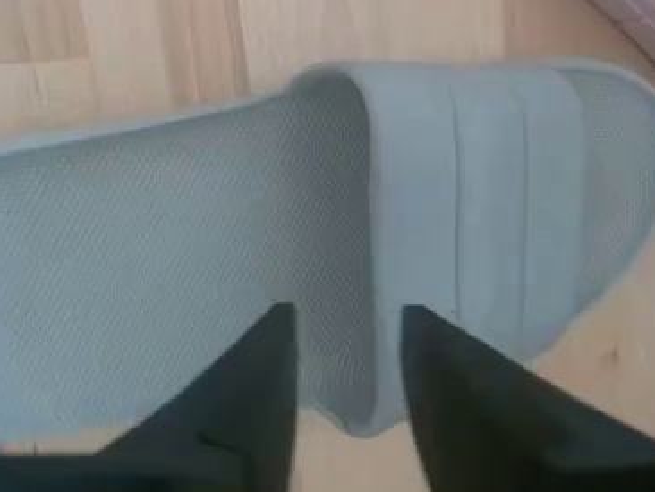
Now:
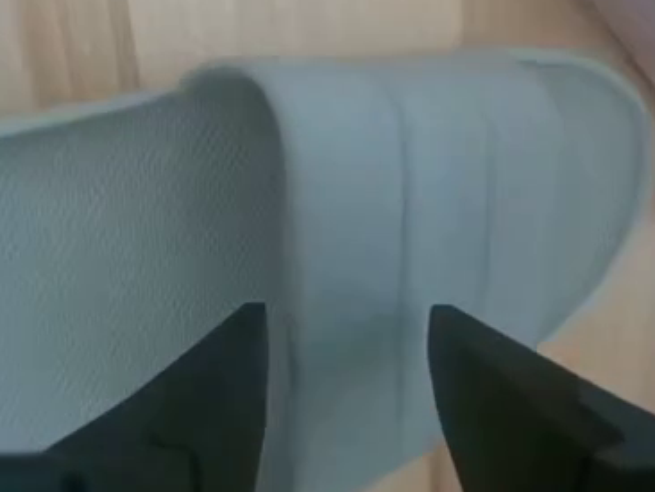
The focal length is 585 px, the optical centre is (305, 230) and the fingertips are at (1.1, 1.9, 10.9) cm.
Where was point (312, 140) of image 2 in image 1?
[392, 129]
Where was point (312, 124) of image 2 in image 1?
[392, 116]
